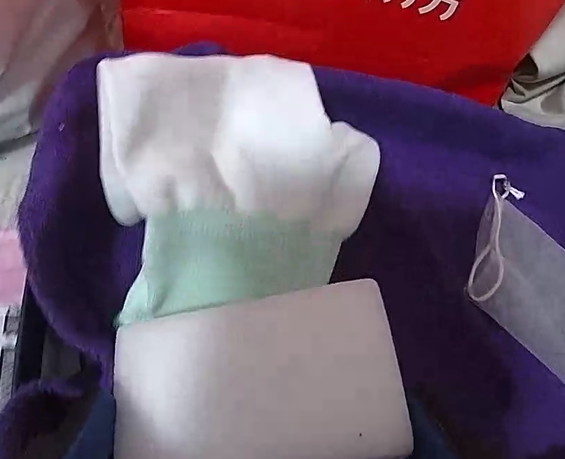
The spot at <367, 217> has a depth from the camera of 204mm.
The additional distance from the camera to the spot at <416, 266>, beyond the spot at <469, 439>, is 116mm.
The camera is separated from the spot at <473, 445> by 78mm.
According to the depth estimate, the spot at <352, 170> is 162mm from the camera.
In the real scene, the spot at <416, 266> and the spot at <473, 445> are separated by 123mm, point to point.
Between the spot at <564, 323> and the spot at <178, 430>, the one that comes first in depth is the spot at <178, 430>.
